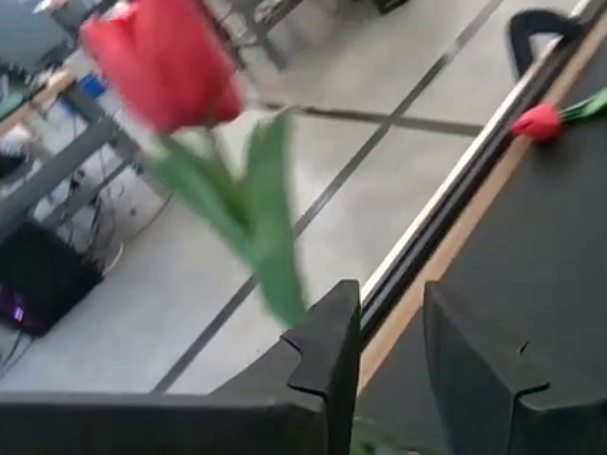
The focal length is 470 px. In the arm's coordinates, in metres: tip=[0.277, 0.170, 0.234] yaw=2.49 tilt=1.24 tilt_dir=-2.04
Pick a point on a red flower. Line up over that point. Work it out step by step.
Red flower: pixel (537, 125)
Where the gripper would land: below the image
Error right in the image ≈ 0.084 m
Error up in the image ≈ 0.332 m
Image right, in the arm's axes = (cos(yaw), sin(yaw)) = (cos(2.49), sin(2.49)) = (-0.795, 0.606)
Image up, in the arm's axes = (-sin(yaw), cos(yaw)) = (-0.606, -0.795)
Move = error right × image right + error up × image up = 0.084 × (-0.795, 0.606) + 0.332 × (-0.606, -0.795) = (-0.268, -0.213) m
New position = tip + move = (0.277, 0.170) + (-0.268, -0.213) = (0.009, -0.043) m
Distance to move = √((-0.268)² + (-0.213)²) = 0.342 m
Already lined up (within 0.02 m)? 0.342 ≥ 0.02, so no
